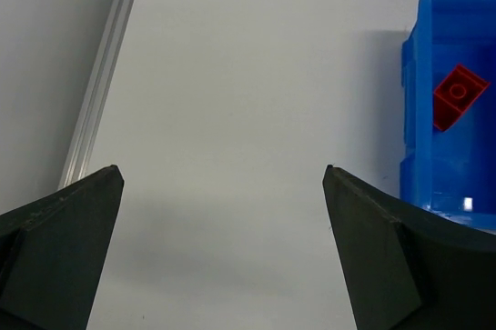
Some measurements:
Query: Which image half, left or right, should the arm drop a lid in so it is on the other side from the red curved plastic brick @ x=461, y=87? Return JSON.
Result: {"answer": "left"}
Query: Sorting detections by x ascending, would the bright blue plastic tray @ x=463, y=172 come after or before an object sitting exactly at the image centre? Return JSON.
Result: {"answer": "after"}
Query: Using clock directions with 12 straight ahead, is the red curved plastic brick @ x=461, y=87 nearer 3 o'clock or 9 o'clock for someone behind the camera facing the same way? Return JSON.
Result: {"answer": "3 o'clock"}
